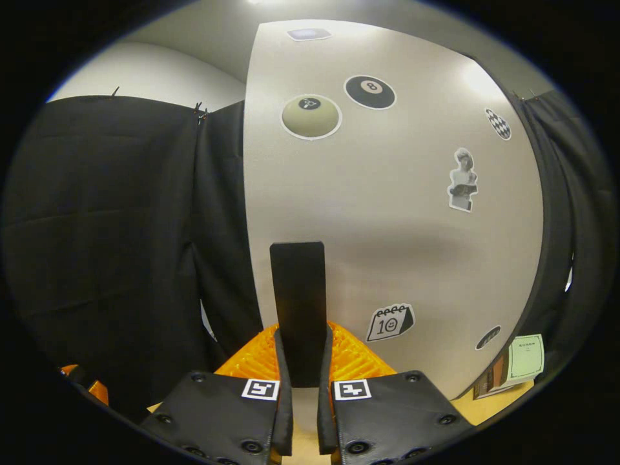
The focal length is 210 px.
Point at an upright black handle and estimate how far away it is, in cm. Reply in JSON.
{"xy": [298, 290], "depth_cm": 11.3}
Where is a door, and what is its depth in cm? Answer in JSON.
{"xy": [408, 213], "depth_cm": 13.5}
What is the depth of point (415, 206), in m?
0.13
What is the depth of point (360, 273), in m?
0.14
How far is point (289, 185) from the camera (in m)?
0.14
